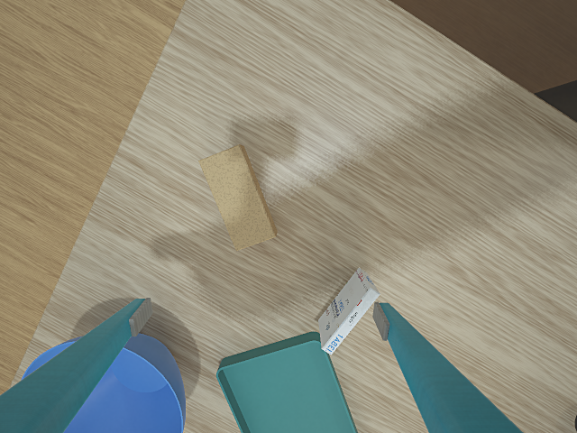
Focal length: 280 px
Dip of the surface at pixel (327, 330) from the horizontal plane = 90 deg
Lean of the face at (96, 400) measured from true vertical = 36 deg
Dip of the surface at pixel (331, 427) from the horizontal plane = 0 deg
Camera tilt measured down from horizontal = 80 deg
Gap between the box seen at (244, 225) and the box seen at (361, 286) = 0.08 m
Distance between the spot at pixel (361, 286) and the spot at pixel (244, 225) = 0.10 m
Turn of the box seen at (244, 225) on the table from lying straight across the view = 69 deg
